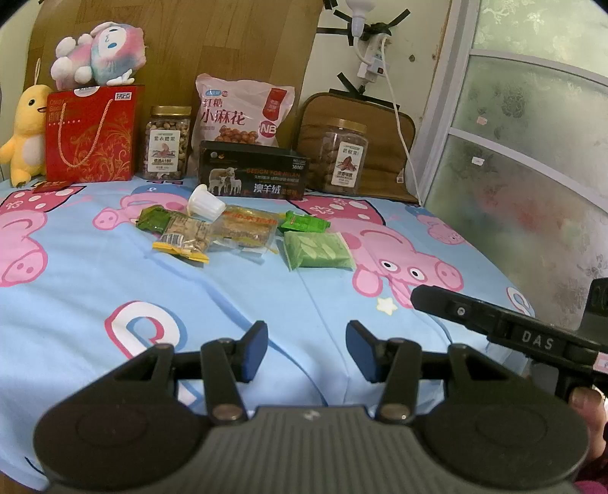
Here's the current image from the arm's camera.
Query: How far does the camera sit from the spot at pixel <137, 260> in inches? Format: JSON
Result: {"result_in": 10.6}
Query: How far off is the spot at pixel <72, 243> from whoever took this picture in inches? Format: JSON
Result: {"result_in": 10.1}
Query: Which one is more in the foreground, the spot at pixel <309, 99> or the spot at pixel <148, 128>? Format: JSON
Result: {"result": "spot at pixel <148, 128>"}
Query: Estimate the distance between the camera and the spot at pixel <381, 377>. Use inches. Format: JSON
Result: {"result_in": 4.0}
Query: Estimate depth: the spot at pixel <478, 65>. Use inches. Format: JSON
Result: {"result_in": 22.0}
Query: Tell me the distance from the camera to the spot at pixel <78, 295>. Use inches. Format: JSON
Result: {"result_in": 7.9}
